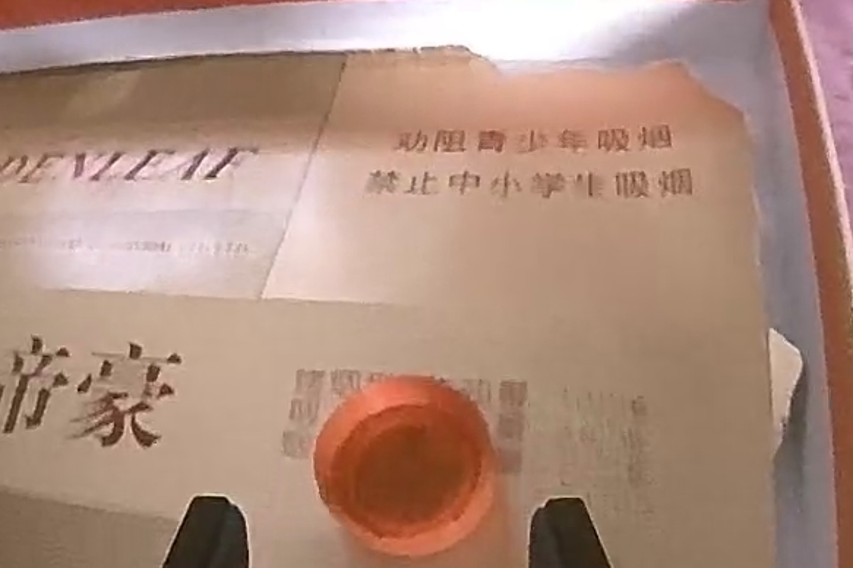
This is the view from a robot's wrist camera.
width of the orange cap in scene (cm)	3.0
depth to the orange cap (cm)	15.4
